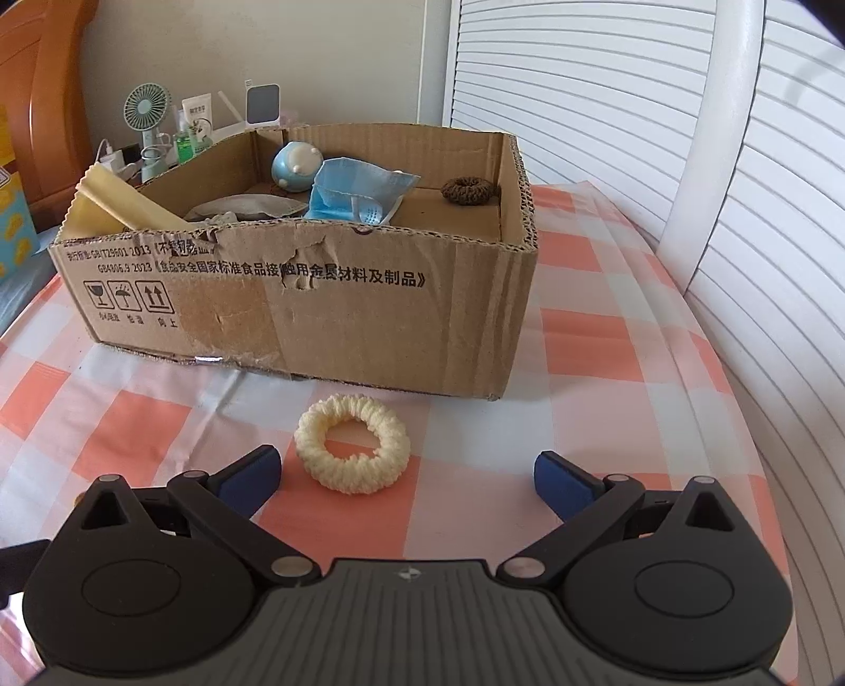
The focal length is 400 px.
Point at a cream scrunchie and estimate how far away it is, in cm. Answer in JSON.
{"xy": [362, 473], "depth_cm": 13.8}
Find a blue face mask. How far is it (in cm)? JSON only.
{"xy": [350, 189], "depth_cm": 20.0}
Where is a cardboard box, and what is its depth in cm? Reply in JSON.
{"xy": [418, 303], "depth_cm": 13.5}
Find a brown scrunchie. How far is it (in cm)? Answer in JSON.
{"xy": [465, 189], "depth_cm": 29.5}
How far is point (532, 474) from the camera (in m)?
0.148
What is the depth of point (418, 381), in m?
0.164
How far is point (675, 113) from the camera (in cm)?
27.1
